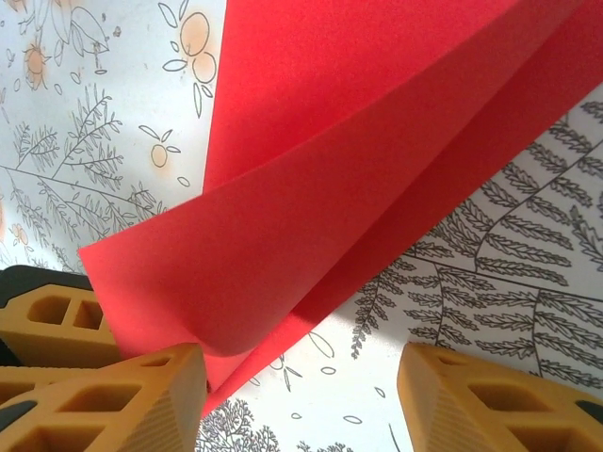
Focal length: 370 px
> Sideways distance, fingertips to the red paper @ [277, 233] in inches?
0.2 inches to the left
> From where this photo was taken, how far away is the red paper @ [277, 233]?
A. 3.0 inches
B. 1.5 inches
C. 0.7 inches
D. 0.3 inches
A
